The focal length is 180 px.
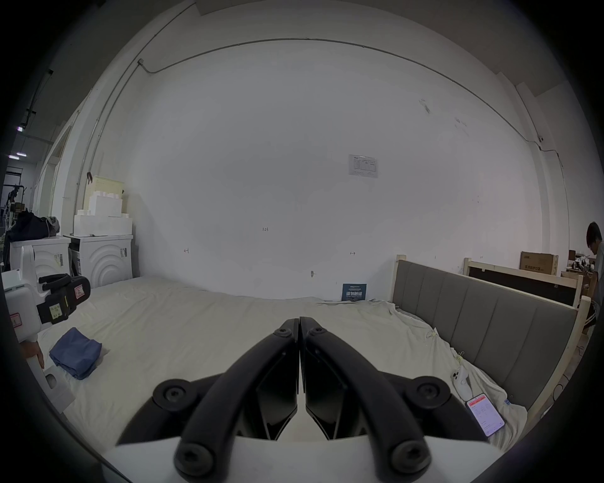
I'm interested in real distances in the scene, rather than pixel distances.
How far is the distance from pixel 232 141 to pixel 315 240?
3.219ft

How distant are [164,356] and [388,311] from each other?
42.61 inches

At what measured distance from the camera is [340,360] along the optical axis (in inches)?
2.47

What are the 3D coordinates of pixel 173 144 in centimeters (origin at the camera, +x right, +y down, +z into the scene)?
(-115.5, -87.0, 117.2)

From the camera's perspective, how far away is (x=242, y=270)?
1.204 m

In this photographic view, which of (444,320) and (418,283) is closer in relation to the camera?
(444,320)

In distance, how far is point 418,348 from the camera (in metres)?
0.519

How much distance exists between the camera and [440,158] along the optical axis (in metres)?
1.173

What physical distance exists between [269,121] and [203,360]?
4.943ft

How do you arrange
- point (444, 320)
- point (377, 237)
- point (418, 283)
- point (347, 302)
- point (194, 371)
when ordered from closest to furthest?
point (194, 371) → point (444, 320) → point (418, 283) → point (347, 302) → point (377, 237)

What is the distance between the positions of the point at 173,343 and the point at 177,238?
0.976 meters

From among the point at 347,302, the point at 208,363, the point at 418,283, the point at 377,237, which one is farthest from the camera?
the point at 377,237

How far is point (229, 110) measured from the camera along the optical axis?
1159mm

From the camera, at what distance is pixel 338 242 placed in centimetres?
120.2

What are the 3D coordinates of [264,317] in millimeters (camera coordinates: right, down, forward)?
(-193, 381, 843)

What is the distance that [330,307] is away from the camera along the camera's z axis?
104.4 centimetres

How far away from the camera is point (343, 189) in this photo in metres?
1.190

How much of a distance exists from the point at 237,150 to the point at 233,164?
0.397 feet

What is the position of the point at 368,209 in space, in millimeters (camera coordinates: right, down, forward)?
(468, -231, 1195)

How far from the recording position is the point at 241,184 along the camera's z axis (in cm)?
118.8

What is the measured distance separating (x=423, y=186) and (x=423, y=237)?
0.411 meters

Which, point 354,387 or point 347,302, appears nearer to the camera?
point 354,387

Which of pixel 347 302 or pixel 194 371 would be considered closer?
pixel 194 371
